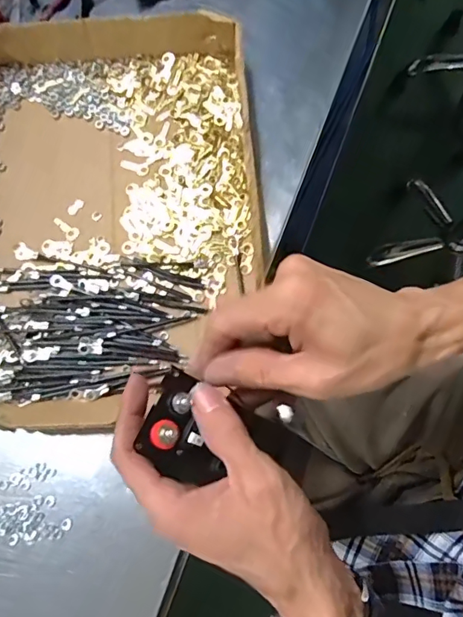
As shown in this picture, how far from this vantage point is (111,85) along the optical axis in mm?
444

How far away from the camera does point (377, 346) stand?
0.801 feet

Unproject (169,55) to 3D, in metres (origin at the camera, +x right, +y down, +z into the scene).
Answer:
(-0.054, -0.221, 0.448)

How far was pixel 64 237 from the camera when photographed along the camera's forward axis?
1.300ft

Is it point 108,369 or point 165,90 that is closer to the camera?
point 108,369

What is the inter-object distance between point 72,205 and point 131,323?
11.6 cm

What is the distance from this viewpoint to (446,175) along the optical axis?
4.829ft

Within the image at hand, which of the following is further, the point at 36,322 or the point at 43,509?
the point at 36,322

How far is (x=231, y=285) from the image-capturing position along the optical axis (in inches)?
14.92

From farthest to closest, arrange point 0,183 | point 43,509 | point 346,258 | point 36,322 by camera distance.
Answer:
1. point 346,258
2. point 0,183
3. point 36,322
4. point 43,509

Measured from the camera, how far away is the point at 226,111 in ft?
1.403

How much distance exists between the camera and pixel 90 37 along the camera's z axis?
438mm

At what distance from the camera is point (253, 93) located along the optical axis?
44.6cm

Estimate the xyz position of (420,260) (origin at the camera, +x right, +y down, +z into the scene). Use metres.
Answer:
(0.459, -0.113, 1.141)

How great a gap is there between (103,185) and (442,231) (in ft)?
3.149

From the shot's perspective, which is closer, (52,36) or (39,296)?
(39,296)

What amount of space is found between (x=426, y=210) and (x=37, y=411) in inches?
43.02

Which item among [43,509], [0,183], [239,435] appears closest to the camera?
[239,435]

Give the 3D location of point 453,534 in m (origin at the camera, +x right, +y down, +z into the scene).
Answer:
(0.191, 0.194, 0.380)

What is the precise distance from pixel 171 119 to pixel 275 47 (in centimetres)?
12.2

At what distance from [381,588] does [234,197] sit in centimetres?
37.6

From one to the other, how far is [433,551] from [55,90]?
1.698ft

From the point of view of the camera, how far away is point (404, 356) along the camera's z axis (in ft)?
0.827
